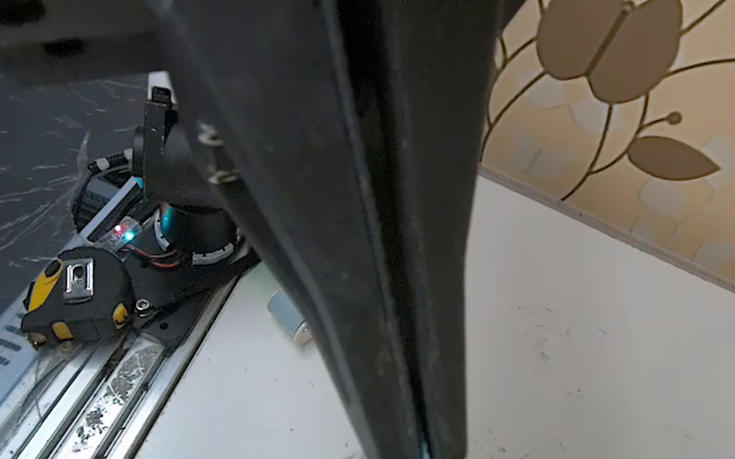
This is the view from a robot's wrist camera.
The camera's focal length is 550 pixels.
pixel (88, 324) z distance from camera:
42.1 cm
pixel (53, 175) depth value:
52.5 cm
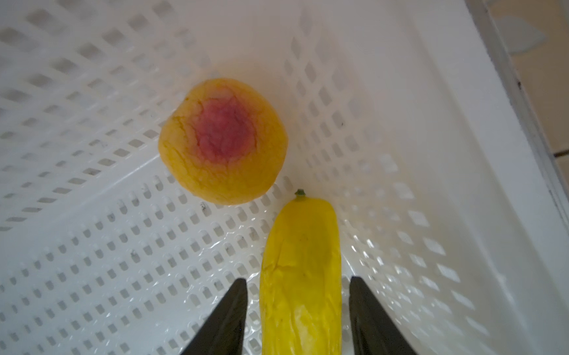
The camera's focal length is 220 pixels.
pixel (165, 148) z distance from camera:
10.3 cm
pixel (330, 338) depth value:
10.5 cm
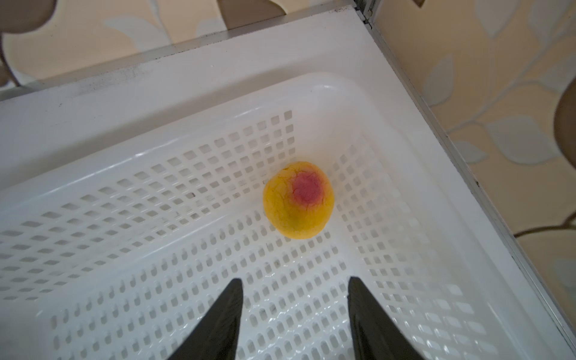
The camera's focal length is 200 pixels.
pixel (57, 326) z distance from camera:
17.3 cm
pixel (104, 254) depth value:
16.9 cm
